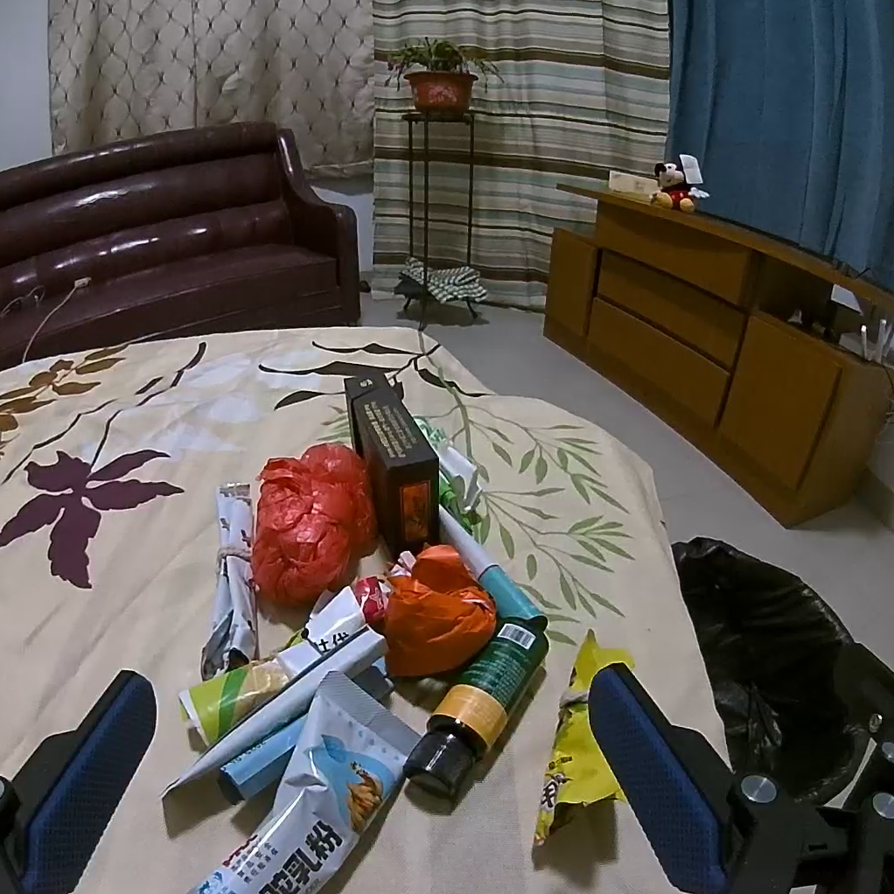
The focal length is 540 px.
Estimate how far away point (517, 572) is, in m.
0.234
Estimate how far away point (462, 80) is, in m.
1.514
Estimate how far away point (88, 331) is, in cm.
154.4
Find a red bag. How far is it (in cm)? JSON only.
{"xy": [316, 521], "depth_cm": 21.1}
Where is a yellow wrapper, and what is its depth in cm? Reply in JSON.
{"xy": [578, 778], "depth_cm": 13.4}
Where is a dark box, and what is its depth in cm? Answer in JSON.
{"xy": [403, 466], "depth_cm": 21.5}
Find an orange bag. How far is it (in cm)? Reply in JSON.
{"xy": [442, 617], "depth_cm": 17.5}
